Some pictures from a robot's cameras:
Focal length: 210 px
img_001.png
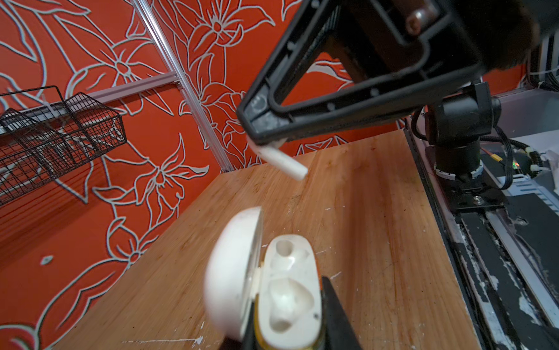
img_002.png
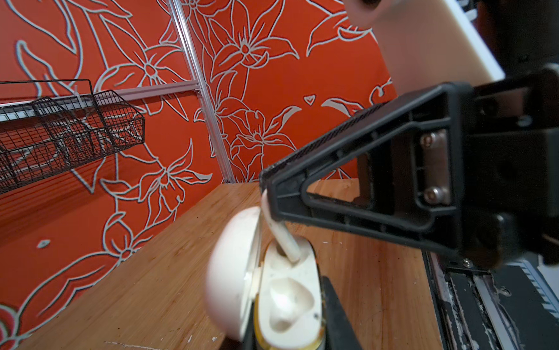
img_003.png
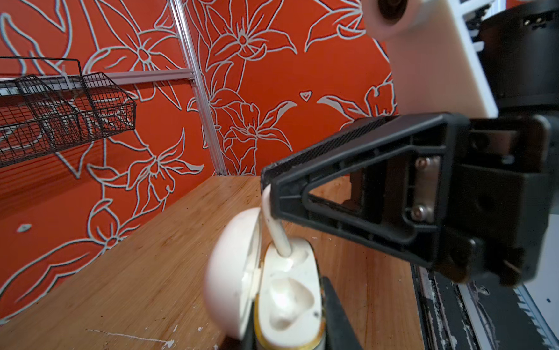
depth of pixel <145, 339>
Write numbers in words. Thirty-five centimetres
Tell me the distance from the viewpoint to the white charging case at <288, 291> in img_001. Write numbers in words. Seven centimetres
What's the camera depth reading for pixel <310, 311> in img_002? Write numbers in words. Seven centimetres
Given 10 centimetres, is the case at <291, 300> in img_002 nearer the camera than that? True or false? True
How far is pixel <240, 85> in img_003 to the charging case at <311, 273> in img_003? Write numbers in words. Eighty-four centimetres
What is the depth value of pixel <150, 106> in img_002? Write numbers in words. Seventy centimetres
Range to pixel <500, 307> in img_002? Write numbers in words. Twenty-eight centimetres
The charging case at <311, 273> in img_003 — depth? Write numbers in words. Seven centimetres
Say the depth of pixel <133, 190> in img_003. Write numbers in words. Sixty-six centimetres
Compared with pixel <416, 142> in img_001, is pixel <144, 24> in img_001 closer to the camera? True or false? False
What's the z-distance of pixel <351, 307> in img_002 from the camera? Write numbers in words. Thirty-three centimetres
